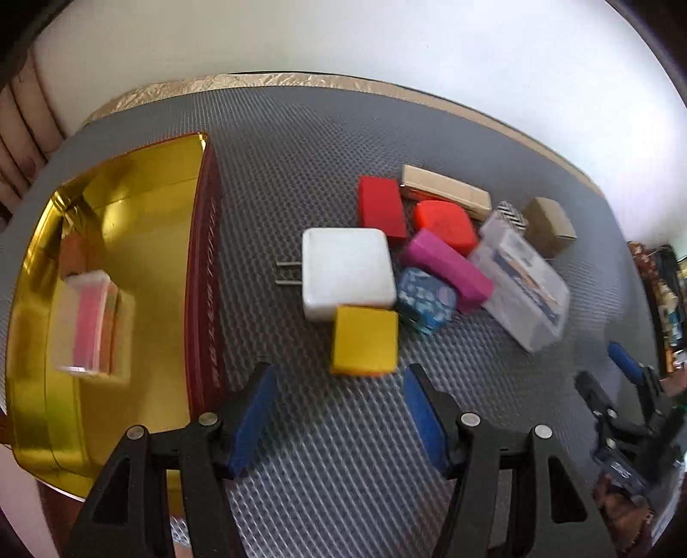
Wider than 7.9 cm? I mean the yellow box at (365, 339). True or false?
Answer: false
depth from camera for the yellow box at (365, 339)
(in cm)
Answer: 13.0 cm
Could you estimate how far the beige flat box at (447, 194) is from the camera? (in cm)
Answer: 19.7 cm
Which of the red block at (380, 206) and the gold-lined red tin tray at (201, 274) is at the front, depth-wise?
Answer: the gold-lined red tin tray
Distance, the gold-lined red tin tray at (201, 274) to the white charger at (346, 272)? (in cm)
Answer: 8.2 cm
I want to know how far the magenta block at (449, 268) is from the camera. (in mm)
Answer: 157 mm
